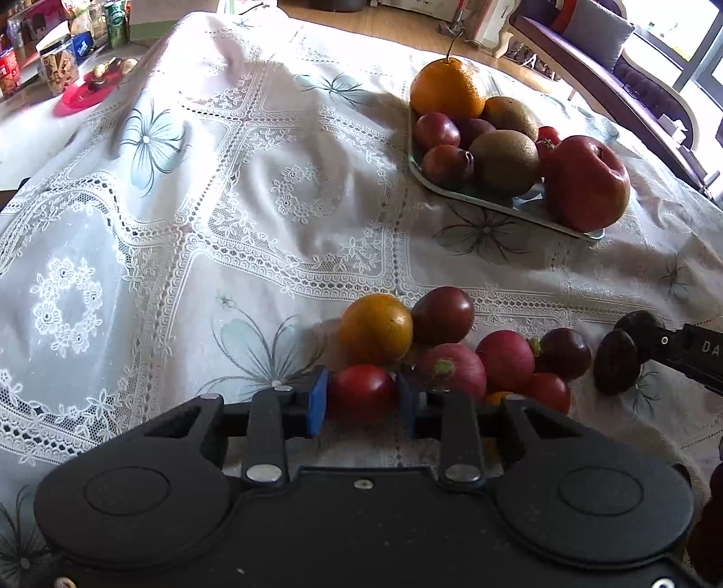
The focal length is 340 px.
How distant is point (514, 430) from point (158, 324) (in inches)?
5.99

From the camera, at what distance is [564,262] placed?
24.6 cm

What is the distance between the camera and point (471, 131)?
243 mm

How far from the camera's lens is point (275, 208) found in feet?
0.69

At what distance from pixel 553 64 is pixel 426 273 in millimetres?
1771

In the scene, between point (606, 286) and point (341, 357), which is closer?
point (341, 357)

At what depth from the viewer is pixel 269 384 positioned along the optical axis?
154 mm

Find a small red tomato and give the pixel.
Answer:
[362,394]

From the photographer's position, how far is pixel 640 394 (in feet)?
0.64

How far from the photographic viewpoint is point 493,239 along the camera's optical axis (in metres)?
0.24

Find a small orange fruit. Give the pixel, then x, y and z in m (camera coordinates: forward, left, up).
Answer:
[375, 328], at (0.168, -0.005, -0.017)

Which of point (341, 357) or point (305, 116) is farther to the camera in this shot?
point (305, 116)

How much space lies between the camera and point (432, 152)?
0.21 metres

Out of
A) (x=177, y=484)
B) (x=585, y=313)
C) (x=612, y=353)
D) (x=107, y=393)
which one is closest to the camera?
(x=177, y=484)

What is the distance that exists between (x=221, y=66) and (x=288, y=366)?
27.5cm

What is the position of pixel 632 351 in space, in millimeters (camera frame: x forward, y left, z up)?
(180, -188, -40)

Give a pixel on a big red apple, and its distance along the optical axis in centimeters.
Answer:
[585, 183], 20.1 centimeters

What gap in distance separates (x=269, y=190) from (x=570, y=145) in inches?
8.93

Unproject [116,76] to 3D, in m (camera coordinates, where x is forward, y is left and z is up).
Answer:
(0.408, 0.478, 0.419)

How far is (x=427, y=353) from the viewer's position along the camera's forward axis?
163 millimetres
